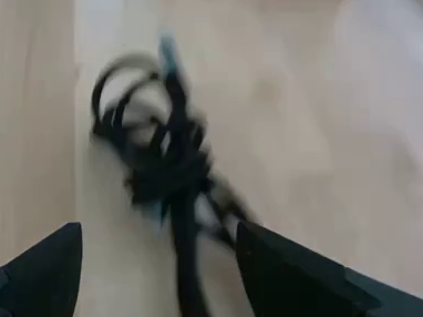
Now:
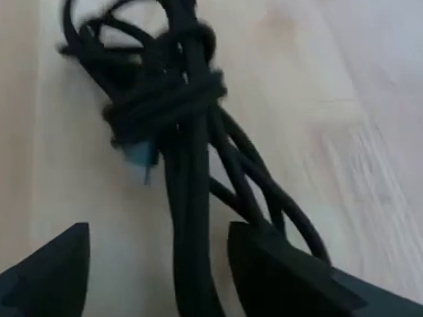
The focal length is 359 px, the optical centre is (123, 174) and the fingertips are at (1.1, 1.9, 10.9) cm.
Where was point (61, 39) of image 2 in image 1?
[92, 121]
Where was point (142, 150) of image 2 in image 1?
[156, 211]
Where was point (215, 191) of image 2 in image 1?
[212, 234]
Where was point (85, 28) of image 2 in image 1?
[108, 115]
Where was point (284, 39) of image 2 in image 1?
[268, 105]
